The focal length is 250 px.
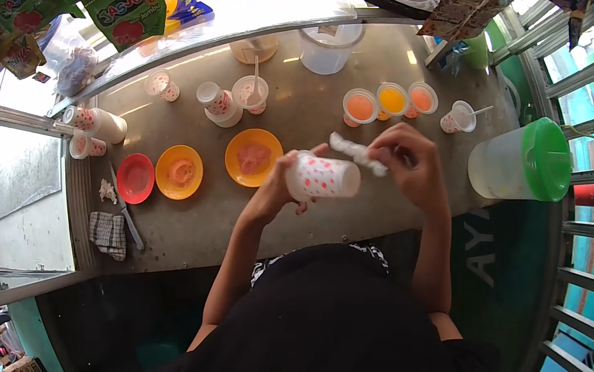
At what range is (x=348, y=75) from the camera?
0.551m

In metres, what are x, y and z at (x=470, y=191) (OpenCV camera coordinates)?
(0.450, 0.009, 0.538)

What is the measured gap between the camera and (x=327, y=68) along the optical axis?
52.5 centimetres

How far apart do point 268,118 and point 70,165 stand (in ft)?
1.763

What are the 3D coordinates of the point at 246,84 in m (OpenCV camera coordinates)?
(-0.100, -0.212, 0.486)

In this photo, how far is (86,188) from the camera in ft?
1.693

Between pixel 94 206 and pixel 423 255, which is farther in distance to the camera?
pixel 94 206

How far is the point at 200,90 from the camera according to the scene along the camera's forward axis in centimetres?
42.2

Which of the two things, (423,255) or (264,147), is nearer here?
(423,255)

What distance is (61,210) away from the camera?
0.434 metres

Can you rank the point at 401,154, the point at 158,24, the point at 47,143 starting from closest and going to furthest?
1. the point at 158,24
2. the point at 401,154
3. the point at 47,143

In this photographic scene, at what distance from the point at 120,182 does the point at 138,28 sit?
18.61 inches

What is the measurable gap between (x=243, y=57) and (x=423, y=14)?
0.401 meters

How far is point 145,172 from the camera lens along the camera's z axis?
53.3 cm

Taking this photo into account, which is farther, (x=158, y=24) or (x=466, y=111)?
(x=466, y=111)

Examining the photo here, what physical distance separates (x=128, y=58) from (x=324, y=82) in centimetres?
43.4

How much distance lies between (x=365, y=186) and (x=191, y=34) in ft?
1.539

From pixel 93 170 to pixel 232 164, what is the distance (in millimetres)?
432

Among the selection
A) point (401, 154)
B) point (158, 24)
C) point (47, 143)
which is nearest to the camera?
point (158, 24)

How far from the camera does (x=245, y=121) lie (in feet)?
1.796

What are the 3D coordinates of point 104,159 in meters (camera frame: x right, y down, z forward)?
(-0.523, -0.080, 0.544)

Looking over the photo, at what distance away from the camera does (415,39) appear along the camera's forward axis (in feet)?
1.811

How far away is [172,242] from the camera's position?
20.66 inches
